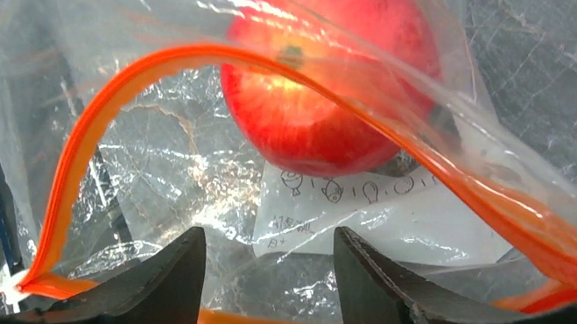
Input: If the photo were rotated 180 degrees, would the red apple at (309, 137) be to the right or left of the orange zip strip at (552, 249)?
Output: right
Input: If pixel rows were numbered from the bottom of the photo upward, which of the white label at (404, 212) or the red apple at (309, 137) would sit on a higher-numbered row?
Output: the red apple
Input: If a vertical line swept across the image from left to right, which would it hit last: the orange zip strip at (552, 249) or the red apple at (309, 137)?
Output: the orange zip strip
